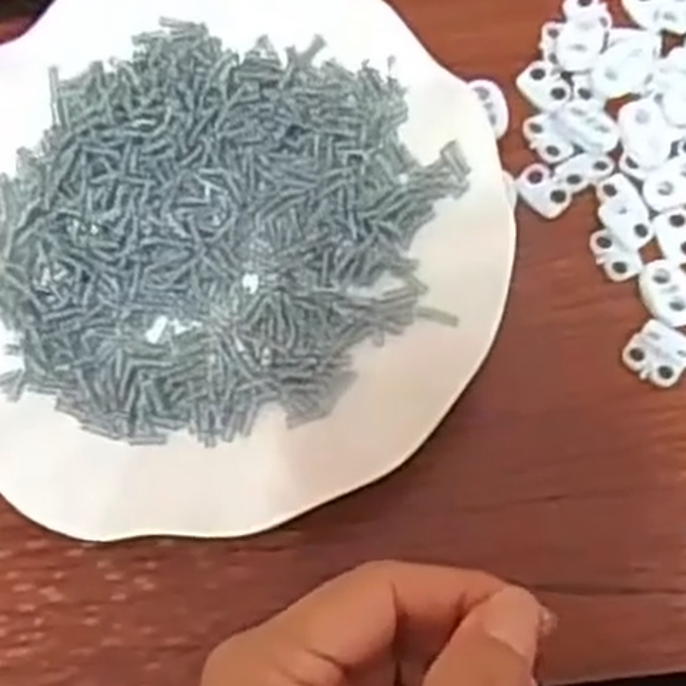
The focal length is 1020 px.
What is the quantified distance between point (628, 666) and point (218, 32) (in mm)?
241

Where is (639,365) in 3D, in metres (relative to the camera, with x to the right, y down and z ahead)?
(0.093, 0.007, 0.318)

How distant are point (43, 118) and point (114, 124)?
0.97 inches

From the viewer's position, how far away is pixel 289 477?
11.43 inches

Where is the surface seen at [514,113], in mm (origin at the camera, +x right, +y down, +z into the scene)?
(58, -77, 354)

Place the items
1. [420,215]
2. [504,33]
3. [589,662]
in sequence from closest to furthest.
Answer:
[589,662] → [420,215] → [504,33]

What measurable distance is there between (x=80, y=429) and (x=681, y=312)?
188mm

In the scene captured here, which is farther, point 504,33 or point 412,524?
point 504,33

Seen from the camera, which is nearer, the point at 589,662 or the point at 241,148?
the point at 589,662

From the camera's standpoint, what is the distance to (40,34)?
0.349 metres

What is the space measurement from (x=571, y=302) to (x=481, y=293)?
0.121 feet

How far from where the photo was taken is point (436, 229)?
32.4cm

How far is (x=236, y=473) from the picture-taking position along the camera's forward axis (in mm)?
295

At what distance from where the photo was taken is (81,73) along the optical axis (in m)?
0.351

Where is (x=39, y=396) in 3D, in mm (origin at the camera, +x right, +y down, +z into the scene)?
(-91, 17, 314)

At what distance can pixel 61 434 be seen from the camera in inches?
12.01

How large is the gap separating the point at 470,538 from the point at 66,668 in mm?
126

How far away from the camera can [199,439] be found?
0.304 metres

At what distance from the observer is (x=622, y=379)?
1.041 ft

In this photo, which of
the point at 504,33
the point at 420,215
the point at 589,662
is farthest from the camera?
the point at 504,33

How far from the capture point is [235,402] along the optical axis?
12.25 inches

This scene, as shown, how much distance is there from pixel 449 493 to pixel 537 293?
2.87 inches
